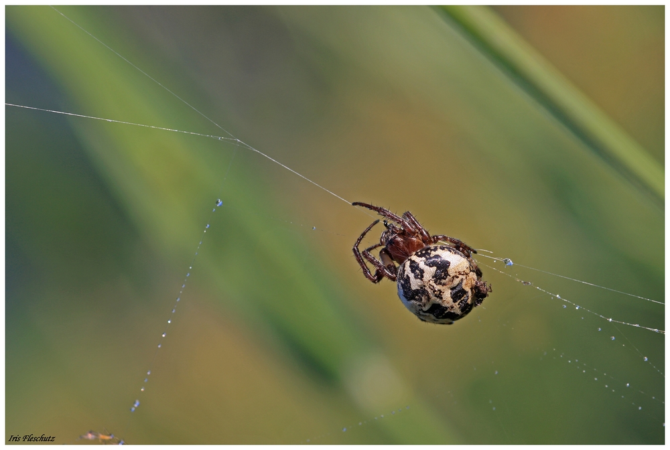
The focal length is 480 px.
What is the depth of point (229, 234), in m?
0.045
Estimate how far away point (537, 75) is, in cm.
3.3
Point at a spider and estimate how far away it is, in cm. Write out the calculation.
Position in the image: (424, 267)
Edge pixels: (353, 204), (478, 305)
Apparent size = √((478 - 353)² + (305 - 204)²) = 161 px
Actual size ≈ 1.3 cm
Depth = focal length × actual size / apparent size = 480 × 1.3 / 161 = 3.9 cm
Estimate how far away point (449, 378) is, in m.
0.051
